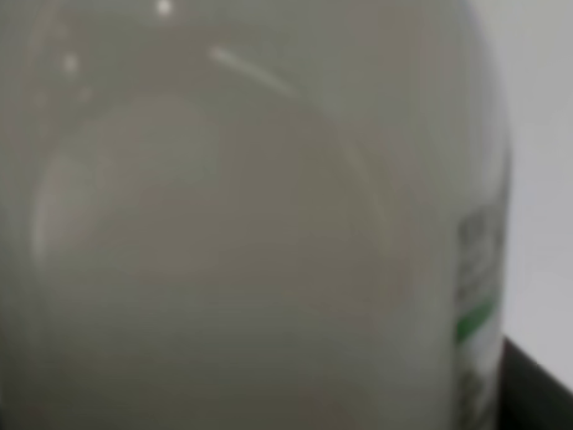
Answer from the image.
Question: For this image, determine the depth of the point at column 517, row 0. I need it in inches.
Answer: 14.0 in

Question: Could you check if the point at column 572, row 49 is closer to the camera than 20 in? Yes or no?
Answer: yes

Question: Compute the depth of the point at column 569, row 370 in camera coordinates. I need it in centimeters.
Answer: 33.2 cm

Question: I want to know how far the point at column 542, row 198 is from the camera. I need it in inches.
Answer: 13.5 in

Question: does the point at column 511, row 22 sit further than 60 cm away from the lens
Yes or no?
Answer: no

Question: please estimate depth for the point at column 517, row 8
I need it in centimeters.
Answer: 35.5 cm

